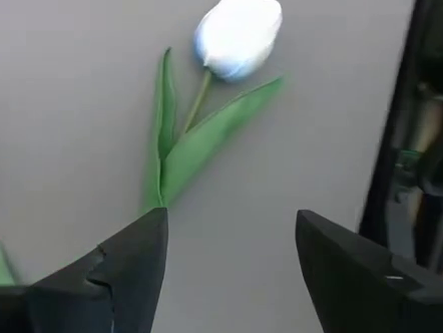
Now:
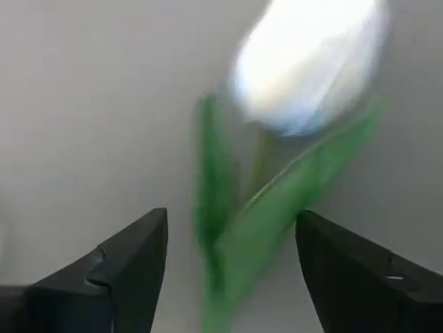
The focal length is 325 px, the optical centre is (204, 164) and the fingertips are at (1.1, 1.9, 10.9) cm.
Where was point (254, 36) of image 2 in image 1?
[212, 15]
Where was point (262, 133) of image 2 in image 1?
[210, 73]
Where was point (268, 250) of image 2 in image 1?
[200, 162]
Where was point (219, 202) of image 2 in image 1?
[167, 125]
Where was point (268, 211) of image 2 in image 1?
[208, 134]
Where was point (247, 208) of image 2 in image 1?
[192, 130]
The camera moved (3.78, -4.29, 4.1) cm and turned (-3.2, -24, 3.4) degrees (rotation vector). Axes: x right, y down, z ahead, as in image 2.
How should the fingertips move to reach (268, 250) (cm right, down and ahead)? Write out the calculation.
Match in image 1: (200, 162)
Lens distortion: small
With the camera's turn undone = (200, 162) rotated by (3.2, 24, -3.4) degrees = (343, 138)
Disparity in y = 138 - 250 = -112 px
Pixels from centre = 138 - 164 = -26 px
Depth = (focal length * move down - pixels from centre * move ahead) / disparity = (325 * (-4.29) - (-26) * 4.1) / (-112) = (-1394.25 - (-106.6)) / (-112) = -1287.65 / (-112) = 11.5 cm
Right of the camera = (x - centre x) * depth / focal length = (268 - 204) * 11.5 / 325 = 2.3 cm
Down from the camera = (y - centre y) * depth / focal length = (250 - 164) * 11.5 / 325 = 3.0 cm
From the fingertips = (right, down, depth) - fingertips = (2.3, 3.0, 11.5) - (1.1, 1.9, 10.9) = (1.2, 1.1, 0.6) cm
Between the fingers? maybe
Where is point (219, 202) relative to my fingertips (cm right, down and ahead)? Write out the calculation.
Match in image 1: (167, 125)
Lens distortion: small
With the camera's turn undone = (167, 125) rotated by (3.2, 24, -3.4) degrees = (304, 102)
Disparity in y = 102 - 202 = -100 px
Pixels from centre = 102 - 164 = -62 px
Depth = (focal length * move down - pixels from centre * move ahead) / disparity = (325 * (-4.29) - (-62) * 4.1) / (-100) = (-1394.25 - (-254.2)) / (-100) = -1140.05 / (-100) = 11.4 cm
Right of the camera = (x - centre x) * depth / focal length = (219 - 204) * 11.4 / 325 = 0.5 cm
Down from the camera = (y - centre y) * depth / focal length = (202 - 164) * 11.4 / 325 = 1.3 cm
From the fingertips = (right, down, depth) - fingertips = (0.5, 1.3, 11.4) - (1.1, 1.9, 10.9) = (-0.6, -0.6, 0.5) cm
Between the fingers? maybe
